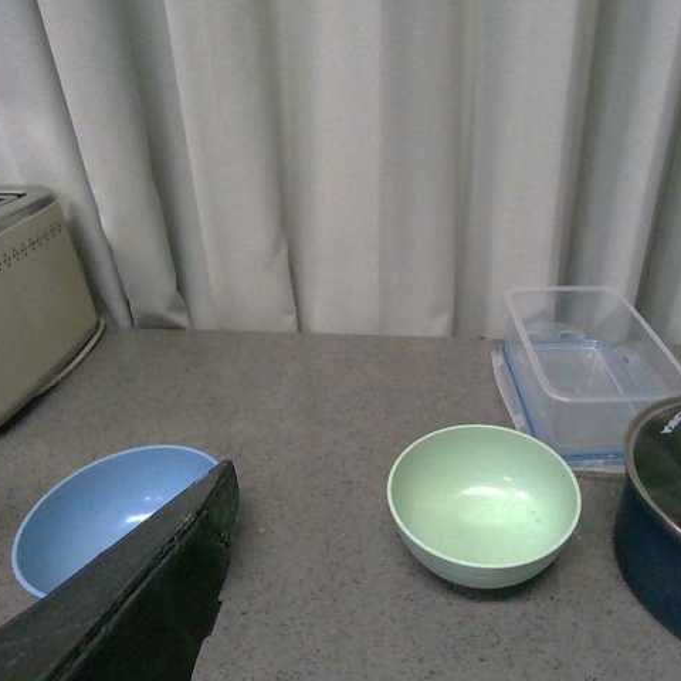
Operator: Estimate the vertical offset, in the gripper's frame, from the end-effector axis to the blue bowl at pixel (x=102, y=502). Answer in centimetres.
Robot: down: 24.1 cm
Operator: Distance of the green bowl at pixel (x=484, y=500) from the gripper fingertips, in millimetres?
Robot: approximately 361 mm
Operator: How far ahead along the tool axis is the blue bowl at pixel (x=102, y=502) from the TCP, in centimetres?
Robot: approximately 22.9 cm
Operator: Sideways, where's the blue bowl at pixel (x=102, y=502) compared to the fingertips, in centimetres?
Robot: left: 24.2 cm
